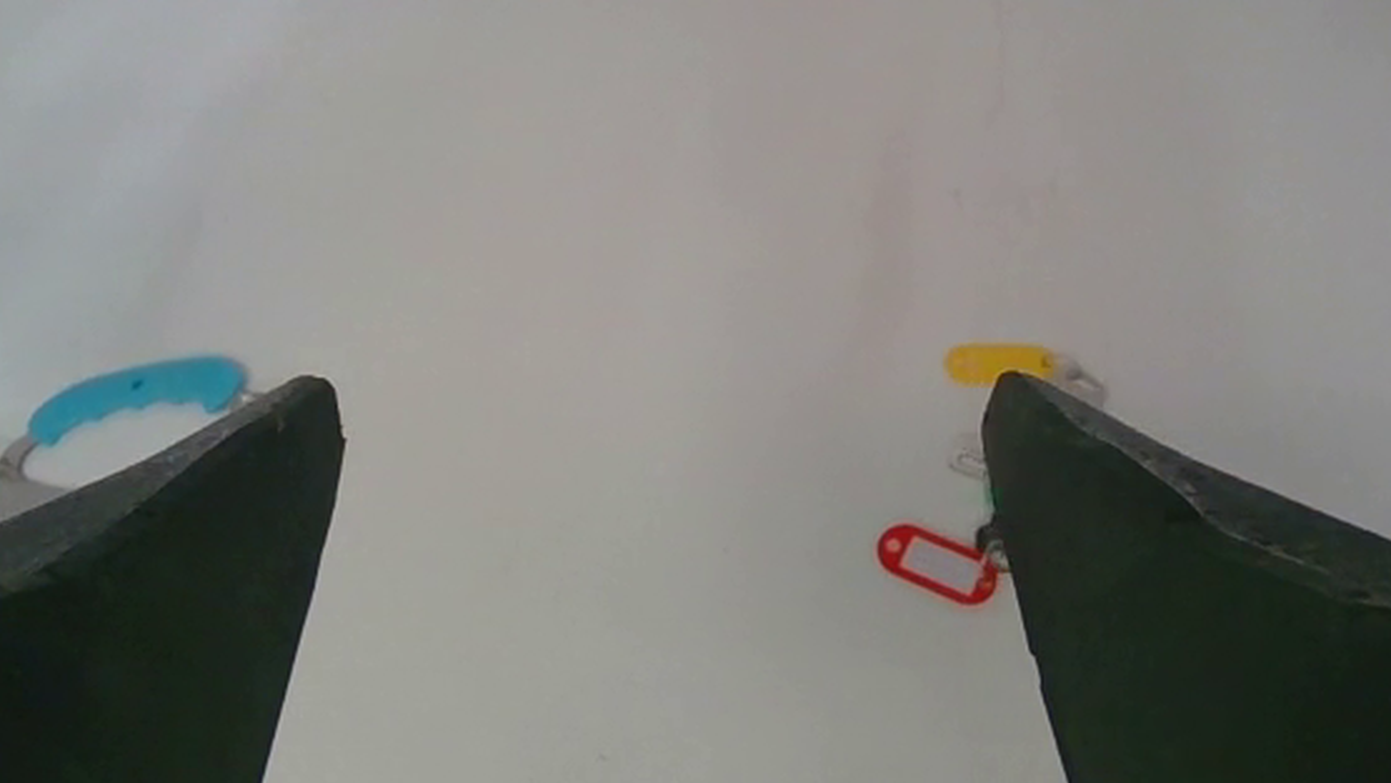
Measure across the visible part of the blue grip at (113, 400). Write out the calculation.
Real span ≈ 11.9 cm
Endpoints: (30, 417), (246, 375)
Span in pixels = √((246 - 30)² + (417 - 375)²) = 220 px
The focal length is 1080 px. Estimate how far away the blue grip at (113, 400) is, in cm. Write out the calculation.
Depth = focal length · real span / span in pixels = 1080 · 11.9 / 220 = 58.4 cm
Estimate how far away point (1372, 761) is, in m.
0.068
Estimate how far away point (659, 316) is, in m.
0.540
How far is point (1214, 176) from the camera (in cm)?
54.3
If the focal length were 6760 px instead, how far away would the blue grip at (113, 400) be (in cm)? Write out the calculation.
Depth = focal length · real span / span in pixels = 6760 · 11.9 / 220 = 365.7 cm
